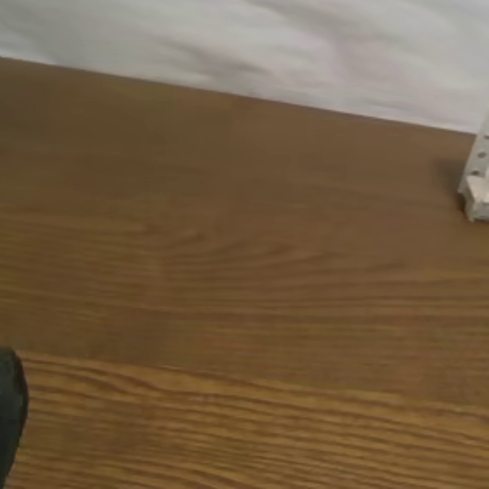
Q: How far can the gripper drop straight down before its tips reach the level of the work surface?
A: 17.4 centimeters
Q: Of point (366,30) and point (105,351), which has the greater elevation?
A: point (366,30)
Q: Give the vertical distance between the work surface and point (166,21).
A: 7.0 centimeters
